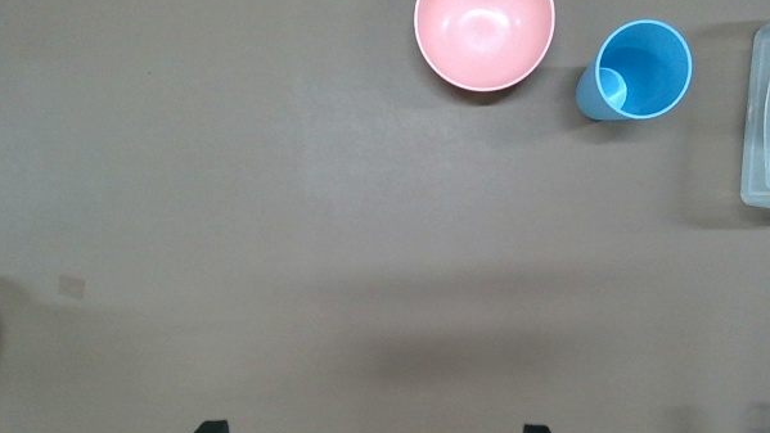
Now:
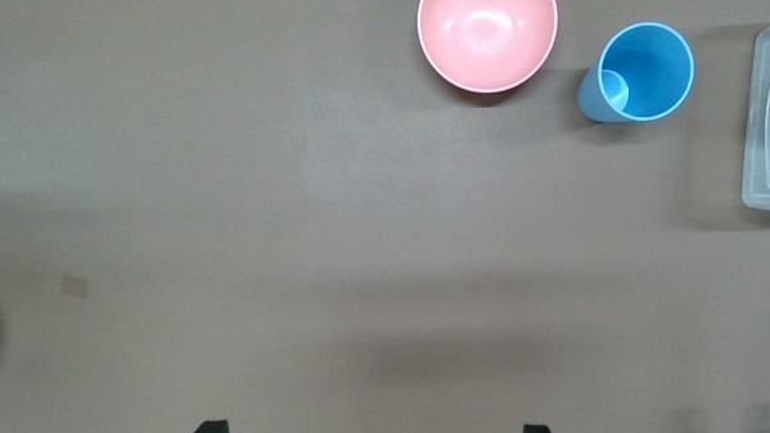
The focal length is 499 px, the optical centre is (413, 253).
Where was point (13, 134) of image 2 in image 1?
[9, 135]
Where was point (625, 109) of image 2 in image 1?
[623, 108]
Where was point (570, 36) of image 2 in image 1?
[567, 34]
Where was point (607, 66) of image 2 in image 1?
[605, 64]
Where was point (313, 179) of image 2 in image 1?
[310, 178]
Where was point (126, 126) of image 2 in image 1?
[123, 126]
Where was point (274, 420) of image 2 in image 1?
[273, 421]
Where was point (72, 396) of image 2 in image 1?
[70, 397]
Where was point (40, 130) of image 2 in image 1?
[36, 131]
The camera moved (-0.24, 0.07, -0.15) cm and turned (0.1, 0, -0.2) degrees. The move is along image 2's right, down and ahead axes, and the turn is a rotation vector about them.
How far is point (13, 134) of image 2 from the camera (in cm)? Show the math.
Match in image 1: (9, 135)
Lens distortion: small
Without the rotation = (9, 135) rotated by (-0.1, 0, 0.2) degrees = (10, 135)
Parallax in x = 10 - 13 = -3 px, too small to triangulate
Estimated depth ≈ 55.4 cm
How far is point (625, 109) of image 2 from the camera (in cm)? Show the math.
Match in image 1: (623, 108)
Lens distortion: small
Without the rotation = (623, 108) rotated by (-0.1, 0, 0.2) degrees = (623, 110)
Parallax in x = 623 - 625 = -2 px, too small to triangulate
Estimated depth ≈ 52.7 cm
